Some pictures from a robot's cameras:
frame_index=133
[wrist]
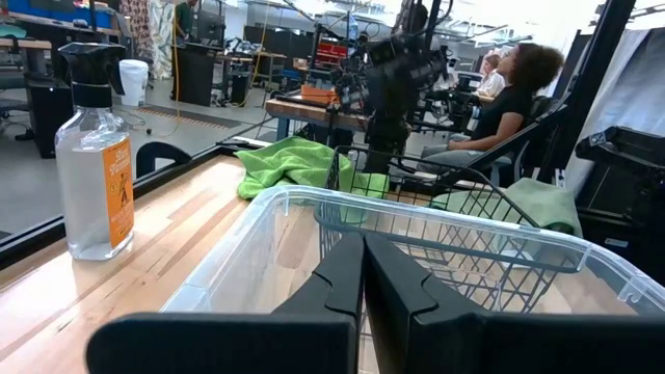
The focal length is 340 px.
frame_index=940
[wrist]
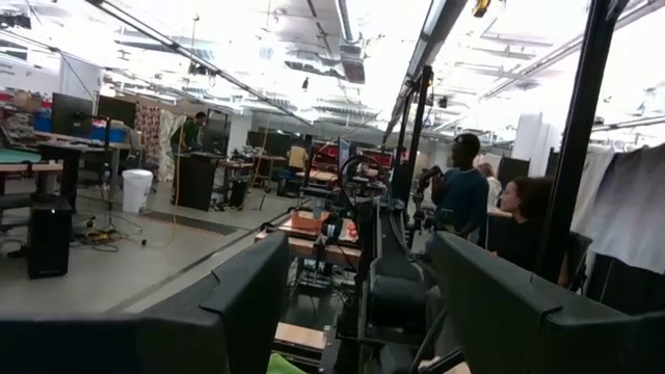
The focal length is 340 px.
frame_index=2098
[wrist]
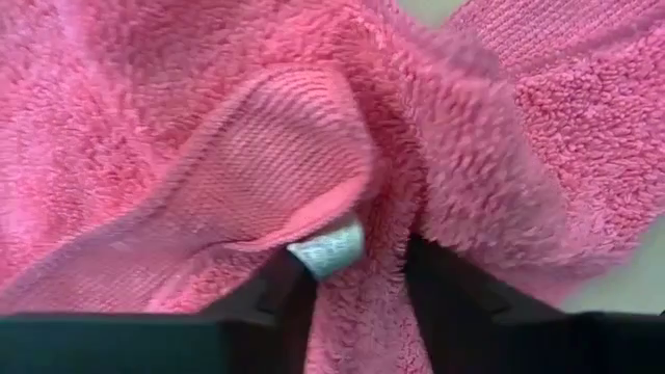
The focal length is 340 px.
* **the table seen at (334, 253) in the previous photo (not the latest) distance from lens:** 183.6 cm
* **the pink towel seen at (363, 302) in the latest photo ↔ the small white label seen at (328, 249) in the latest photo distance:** 2.9 cm
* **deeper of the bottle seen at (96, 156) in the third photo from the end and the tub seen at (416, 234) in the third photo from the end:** the bottle
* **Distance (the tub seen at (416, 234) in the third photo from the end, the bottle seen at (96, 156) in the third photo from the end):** 31.3 cm
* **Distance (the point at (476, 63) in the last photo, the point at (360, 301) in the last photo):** 7.9 cm
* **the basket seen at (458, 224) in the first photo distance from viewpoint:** 25.7 cm
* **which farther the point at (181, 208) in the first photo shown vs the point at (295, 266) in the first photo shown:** the point at (181, 208) in the first photo shown
